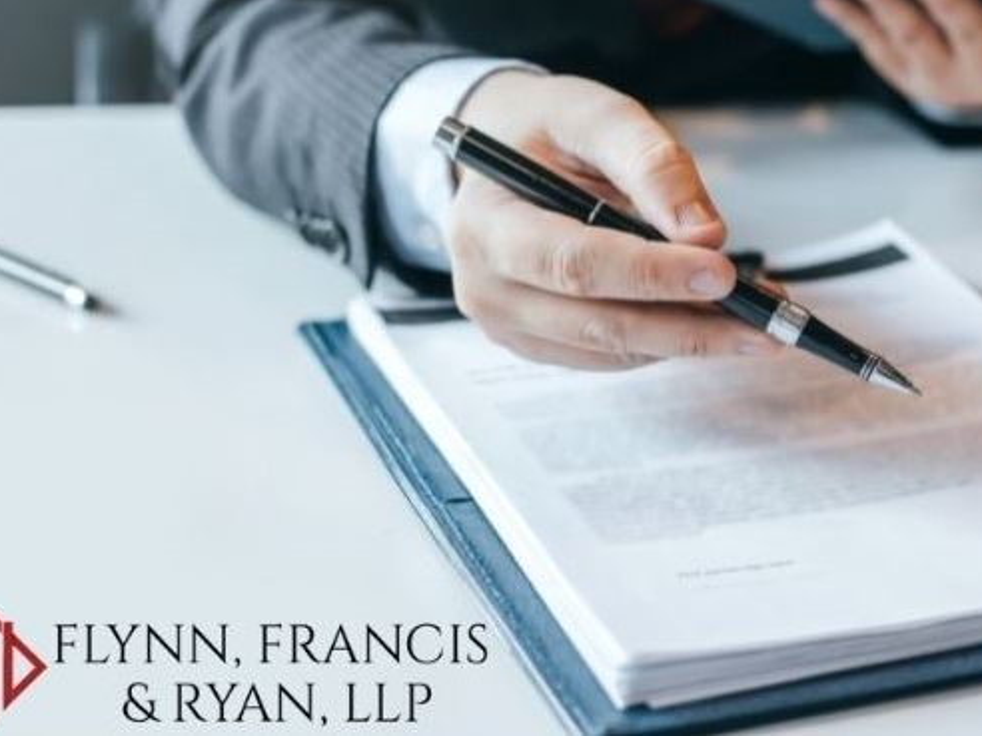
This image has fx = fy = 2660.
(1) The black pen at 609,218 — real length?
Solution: 0.15 meters
